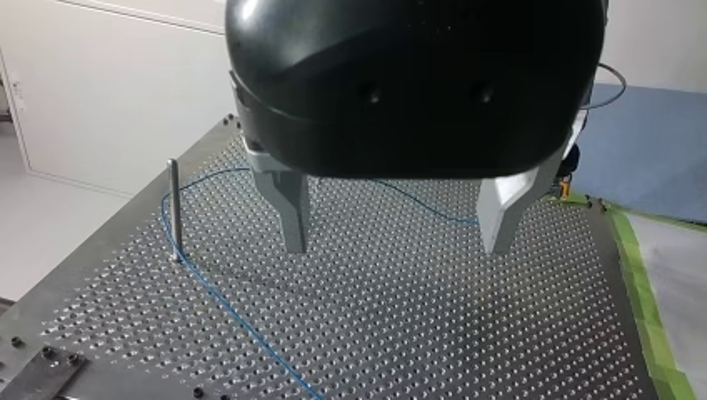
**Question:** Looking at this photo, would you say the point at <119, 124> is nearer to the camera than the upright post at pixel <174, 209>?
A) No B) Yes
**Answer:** A

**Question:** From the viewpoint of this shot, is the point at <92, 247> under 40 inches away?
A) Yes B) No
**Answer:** A

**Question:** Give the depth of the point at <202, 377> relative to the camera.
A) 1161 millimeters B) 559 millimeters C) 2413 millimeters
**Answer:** B

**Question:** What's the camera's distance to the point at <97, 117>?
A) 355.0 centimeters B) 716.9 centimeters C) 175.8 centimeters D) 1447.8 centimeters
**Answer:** C

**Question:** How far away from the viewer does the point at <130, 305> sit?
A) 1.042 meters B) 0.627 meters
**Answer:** B

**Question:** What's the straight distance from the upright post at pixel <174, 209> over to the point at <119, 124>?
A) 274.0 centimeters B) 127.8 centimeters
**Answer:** B

